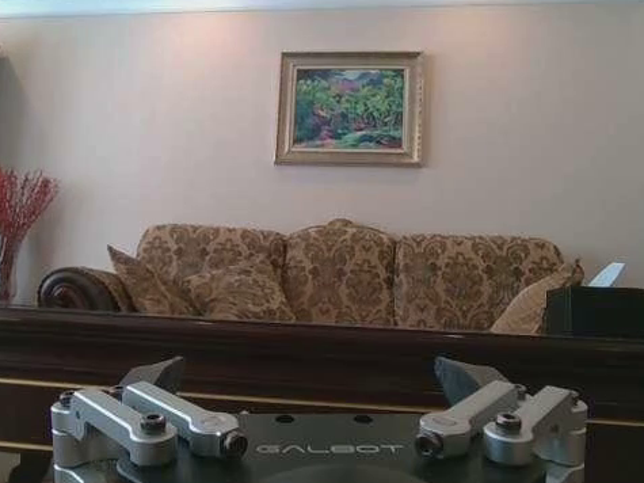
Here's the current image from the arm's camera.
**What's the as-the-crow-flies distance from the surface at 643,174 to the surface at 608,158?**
I'd say 18.5 cm.

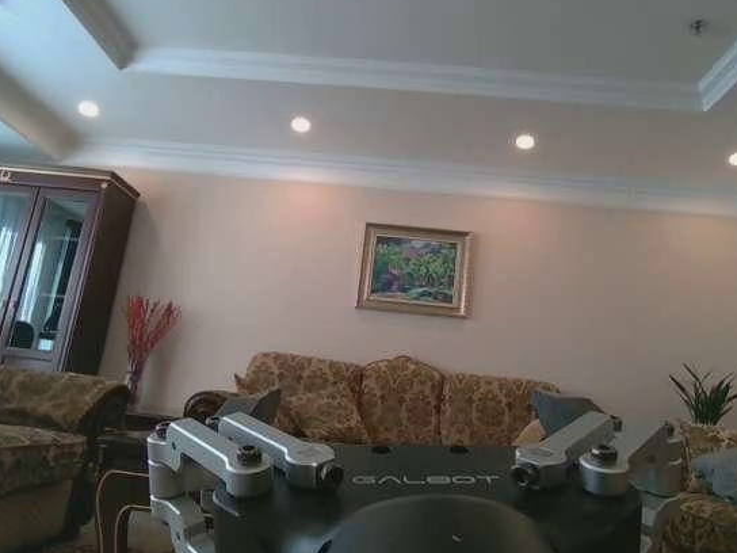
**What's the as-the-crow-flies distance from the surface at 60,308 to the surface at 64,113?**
I'd say 145.6 cm.

